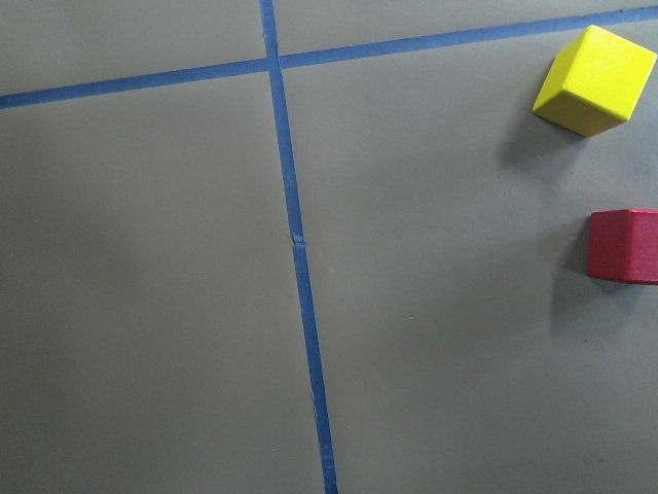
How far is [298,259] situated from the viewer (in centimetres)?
36.2

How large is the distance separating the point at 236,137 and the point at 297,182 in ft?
0.187

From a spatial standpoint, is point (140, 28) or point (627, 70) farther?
point (140, 28)

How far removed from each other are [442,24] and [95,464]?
0.425 metres

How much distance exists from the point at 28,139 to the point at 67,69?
6.1 cm

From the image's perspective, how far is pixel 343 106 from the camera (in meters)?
0.361

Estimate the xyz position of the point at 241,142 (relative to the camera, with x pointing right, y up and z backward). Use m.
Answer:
(-0.067, 0.081, -0.361)

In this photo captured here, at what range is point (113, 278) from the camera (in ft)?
1.189

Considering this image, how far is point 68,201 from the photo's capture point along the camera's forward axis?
0.362m

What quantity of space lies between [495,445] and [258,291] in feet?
0.699

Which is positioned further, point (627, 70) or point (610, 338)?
point (610, 338)

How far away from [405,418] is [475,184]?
0.604ft

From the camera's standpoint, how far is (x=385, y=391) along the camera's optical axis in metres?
0.362

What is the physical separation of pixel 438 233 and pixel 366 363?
113 millimetres

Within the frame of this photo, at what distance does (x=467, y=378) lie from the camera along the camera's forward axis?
14.22 inches

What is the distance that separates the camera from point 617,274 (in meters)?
0.319

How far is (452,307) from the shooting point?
1.184 feet

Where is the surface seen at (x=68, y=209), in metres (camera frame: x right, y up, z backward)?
(-0.198, 0.031, -0.362)

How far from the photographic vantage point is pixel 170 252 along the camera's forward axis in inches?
14.25

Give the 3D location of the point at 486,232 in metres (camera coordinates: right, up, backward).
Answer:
(0.119, 0.013, -0.360)
